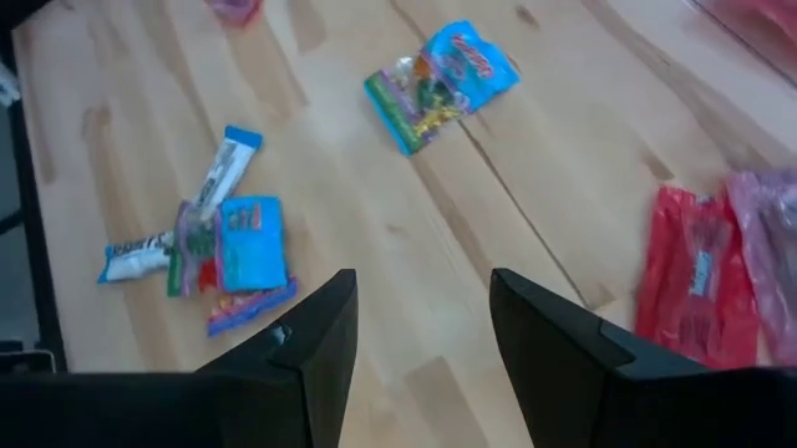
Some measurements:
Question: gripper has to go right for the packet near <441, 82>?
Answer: yes

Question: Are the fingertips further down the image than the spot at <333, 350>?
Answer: no

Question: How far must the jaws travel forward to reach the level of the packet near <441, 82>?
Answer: 0.210 meters

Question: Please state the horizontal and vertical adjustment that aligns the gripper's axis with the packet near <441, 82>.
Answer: 0.020 meters right, 0.048 meters up

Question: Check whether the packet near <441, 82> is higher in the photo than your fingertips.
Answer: yes

